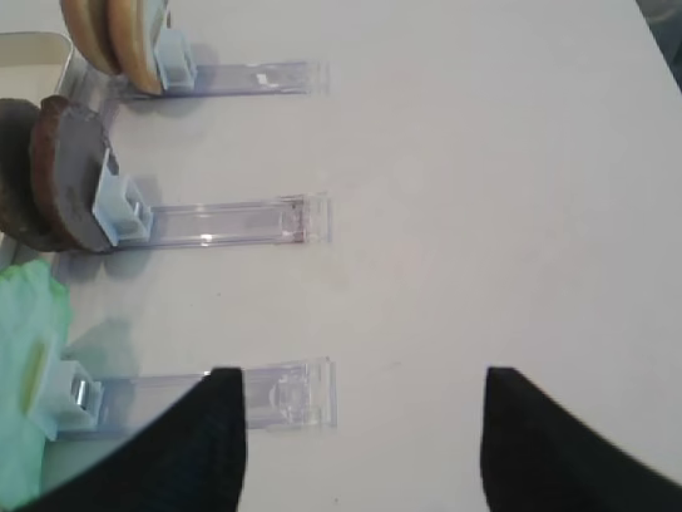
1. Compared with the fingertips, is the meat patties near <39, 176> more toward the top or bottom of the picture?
The meat patties near <39, 176> is closer to the top edge than the fingertips.
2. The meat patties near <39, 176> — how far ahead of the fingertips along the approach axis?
I'd say 0.217 metres.
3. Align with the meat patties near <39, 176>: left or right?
Left.
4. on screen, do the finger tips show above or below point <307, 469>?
The finger tips appear above point <307, 469> in the frame.
